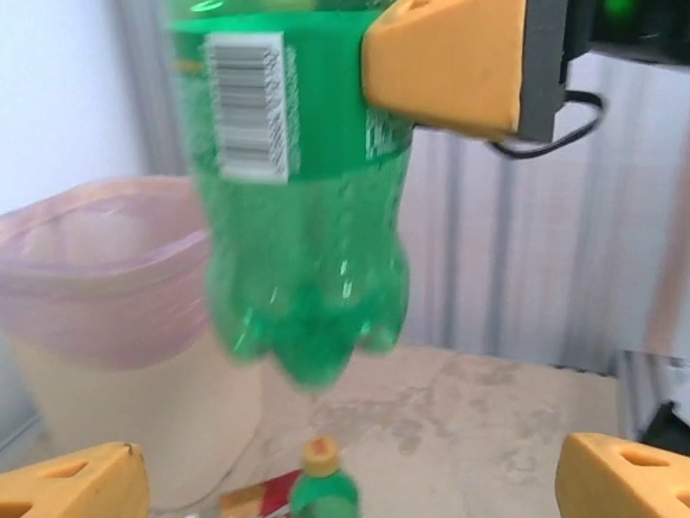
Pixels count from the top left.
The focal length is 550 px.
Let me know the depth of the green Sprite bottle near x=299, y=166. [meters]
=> Estimated at 0.121 meters.
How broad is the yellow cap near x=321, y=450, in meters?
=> Around 0.028 meters, I'd say.
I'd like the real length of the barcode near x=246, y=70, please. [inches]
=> Approximately 1.2 inches.
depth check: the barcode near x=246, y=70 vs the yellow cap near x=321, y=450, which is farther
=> Probably the yellow cap.
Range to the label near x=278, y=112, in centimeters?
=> Approximately 11.5 centimeters.
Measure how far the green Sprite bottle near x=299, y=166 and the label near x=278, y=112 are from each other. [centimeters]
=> It comes to 1.3 centimeters.
